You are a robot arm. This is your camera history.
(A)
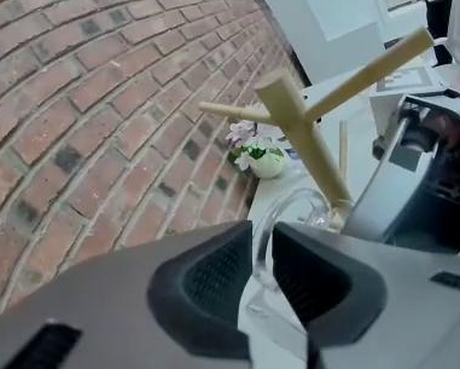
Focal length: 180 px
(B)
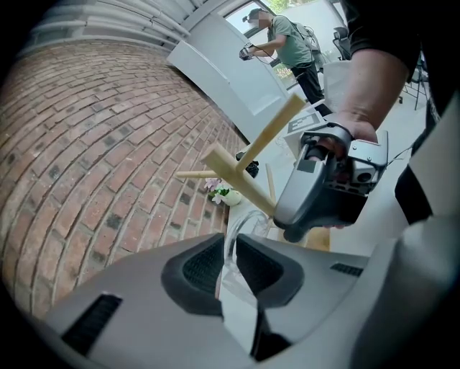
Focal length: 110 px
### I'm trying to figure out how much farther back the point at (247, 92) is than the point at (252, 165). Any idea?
Behind the point at (252, 165), at a greater camera distance, sits the point at (247, 92), by 48.6 inches.

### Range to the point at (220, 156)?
Relative to the camera, the point at (220, 156) sits at a depth of 3.4 inches.

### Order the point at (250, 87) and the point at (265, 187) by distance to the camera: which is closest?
In this photo, of the point at (250, 87) and the point at (265, 187), the one closer to the camera is the point at (265, 187).

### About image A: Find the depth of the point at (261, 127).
Along the camera's viewing axis, the point at (261, 127) is 17.0 inches out.

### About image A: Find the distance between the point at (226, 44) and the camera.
The depth of the point at (226, 44) is 21.9 inches.

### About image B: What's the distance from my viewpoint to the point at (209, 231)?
The point at (209, 231) lies at roughly 16.6 inches from the camera.

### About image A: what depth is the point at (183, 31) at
From where the picture was taken, the point at (183, 31) is about 16.3 inches away.

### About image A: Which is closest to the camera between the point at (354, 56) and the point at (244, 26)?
Of the two, the point at (354, 56) and the point at (244, 26), the one nearest the camera is the point at (244, 26).

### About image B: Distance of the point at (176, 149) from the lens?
The camera sees the point at (176, 149) at a depth of 18.5 inches.

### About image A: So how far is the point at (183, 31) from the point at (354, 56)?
In the real scene, the point at (183, 31) and the point at (354, 56) are separated by 45.3 inches, point to point.

